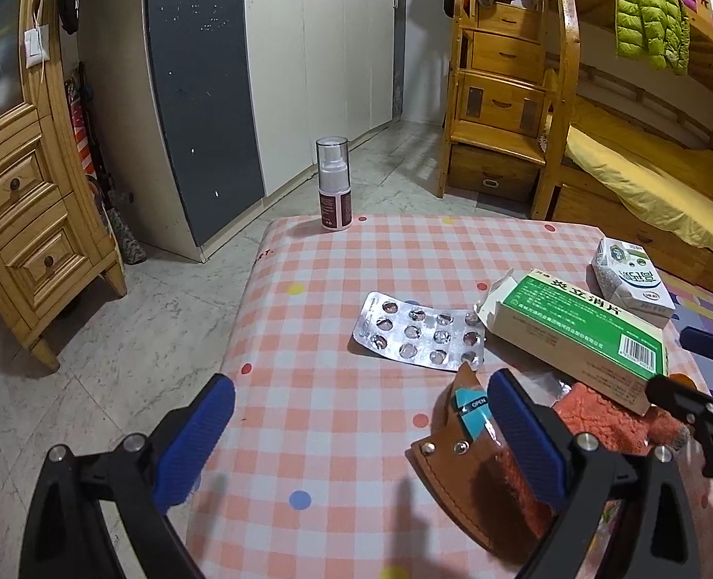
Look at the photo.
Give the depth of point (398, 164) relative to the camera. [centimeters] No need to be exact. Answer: ~161 cm.
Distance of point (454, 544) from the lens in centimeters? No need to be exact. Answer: ~12 cm.
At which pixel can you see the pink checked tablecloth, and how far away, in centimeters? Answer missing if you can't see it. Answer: (330, 406), 19 cm
